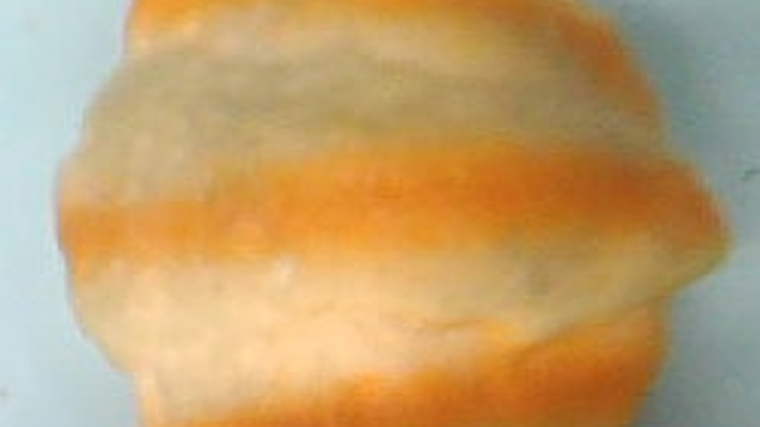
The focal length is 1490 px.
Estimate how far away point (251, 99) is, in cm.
18.8
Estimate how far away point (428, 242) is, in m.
0.180
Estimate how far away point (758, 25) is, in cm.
23.6
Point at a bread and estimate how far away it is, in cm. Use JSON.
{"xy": [386, 221], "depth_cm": 17.9}
